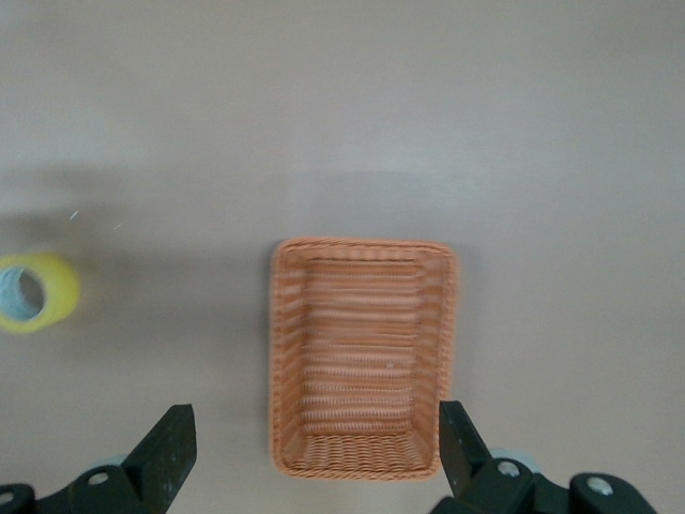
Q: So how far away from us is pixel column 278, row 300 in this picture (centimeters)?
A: 55.4 centimeters, roughly.
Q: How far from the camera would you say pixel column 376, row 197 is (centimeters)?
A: Its depth is about 59.3 centimeters.
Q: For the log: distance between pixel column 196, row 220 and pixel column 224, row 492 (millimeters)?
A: Somewhere around 429 millimeters.
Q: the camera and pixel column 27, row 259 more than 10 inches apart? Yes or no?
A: yes
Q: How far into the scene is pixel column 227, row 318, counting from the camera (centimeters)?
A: That's 61.8 centimeters.
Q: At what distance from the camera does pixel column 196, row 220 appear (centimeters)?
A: That's 60.2 centimeters.
